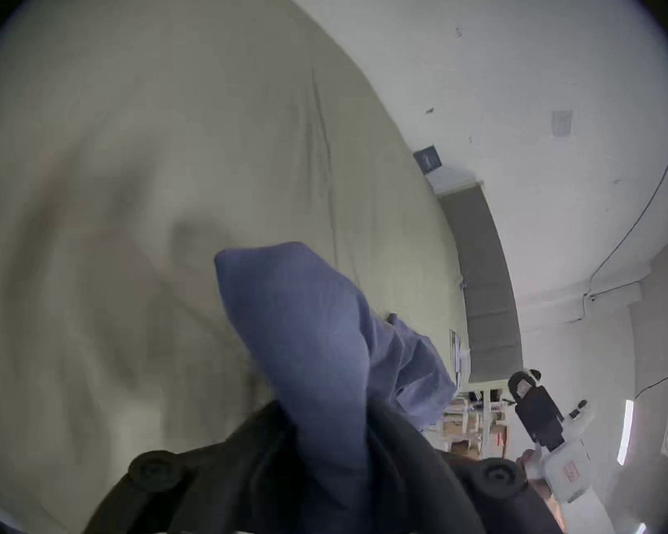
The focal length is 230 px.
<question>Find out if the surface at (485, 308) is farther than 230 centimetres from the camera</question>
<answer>no</answer>
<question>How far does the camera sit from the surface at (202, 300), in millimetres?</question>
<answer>128 millimetres</answer>
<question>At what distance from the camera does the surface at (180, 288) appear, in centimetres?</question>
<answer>11.7 centimetres</answer>
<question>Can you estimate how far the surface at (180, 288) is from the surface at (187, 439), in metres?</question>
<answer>0.093 metres</answer>
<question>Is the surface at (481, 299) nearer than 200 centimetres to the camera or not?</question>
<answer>yes</answer>
